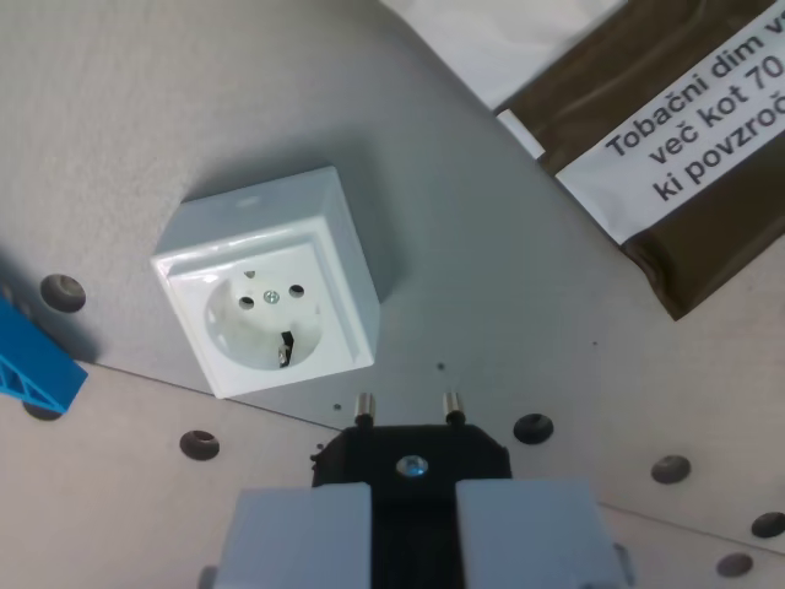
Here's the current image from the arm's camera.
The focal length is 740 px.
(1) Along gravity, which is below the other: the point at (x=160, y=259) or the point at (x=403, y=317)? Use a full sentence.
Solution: The one that's lower is the point at (x=403, y=317).
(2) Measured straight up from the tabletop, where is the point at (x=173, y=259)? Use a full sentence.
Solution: Measured up from the tabletop, the point at (x=173, y=259) is at 0.047 m.
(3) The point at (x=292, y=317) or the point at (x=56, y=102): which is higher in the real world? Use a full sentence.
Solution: The one that's higher is the point at (x=292, y=317).
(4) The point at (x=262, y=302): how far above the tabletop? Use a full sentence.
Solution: Relative to the tabletop, the height of the point at (x=262, y=302) is 0.033 m.
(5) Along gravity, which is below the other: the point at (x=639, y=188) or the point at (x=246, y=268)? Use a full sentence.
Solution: The one that's lower is the point at (x=639, y=188).
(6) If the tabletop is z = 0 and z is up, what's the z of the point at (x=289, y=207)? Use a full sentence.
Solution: The point at (x=289, y=207) is 0.033 m above the tabletop.
